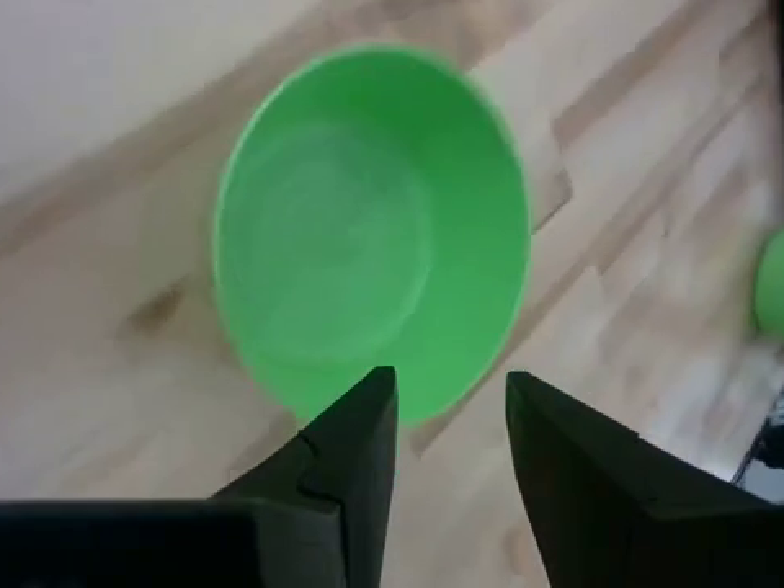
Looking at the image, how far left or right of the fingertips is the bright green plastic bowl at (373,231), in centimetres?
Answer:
2.4 cm left, more or less.
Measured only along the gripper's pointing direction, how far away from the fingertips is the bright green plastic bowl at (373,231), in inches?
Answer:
4.7 in.
